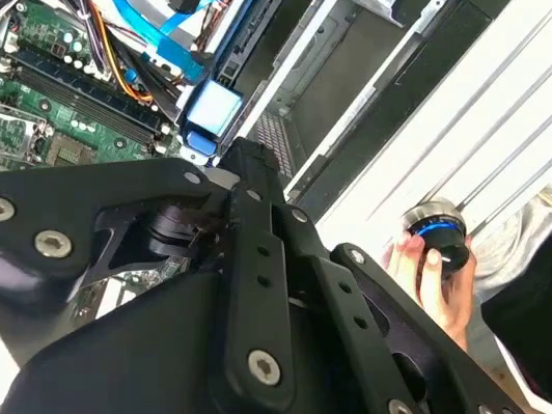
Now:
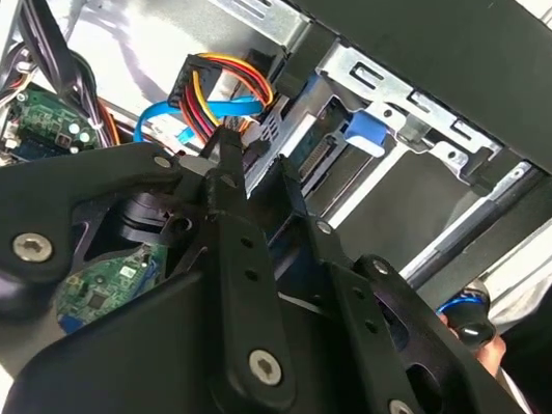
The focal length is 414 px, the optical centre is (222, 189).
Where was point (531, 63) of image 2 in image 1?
out of view
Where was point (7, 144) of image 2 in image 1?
[7, 49]
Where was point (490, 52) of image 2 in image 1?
out of view
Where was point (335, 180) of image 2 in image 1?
[283, 24]
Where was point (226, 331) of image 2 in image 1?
on the gripper
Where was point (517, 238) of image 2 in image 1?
[442, 68]
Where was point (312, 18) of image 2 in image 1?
out of view
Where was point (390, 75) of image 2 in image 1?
out of view
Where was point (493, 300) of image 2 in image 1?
[471, 233]
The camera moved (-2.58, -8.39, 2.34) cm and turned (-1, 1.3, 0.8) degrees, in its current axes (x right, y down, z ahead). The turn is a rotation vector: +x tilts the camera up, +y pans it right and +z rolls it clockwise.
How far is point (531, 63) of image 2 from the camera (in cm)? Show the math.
In image 1: out of view, so can't triangulate
Depth by eye ~ 13.6 cm
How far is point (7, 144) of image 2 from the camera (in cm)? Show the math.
In image 1: (7, 49)
Lens distortion: small
With the camera's turn undone = (7, 49) rotated by (1, -1.3, -0.8) degrees = (-8, 42)
Parallax in y = 42 - 144 = -102 px
Pixels from centre = 42 - 189 = -147 px
Depth = (focal length * move down - pixels from centre * move ahead) / parallax = (414 * (-8.39) - (-147) * 2.34) / (-102) = (-3473.46 - (-343.98)) / (-102) = -3129.48 / (-102) = 30.7 cm
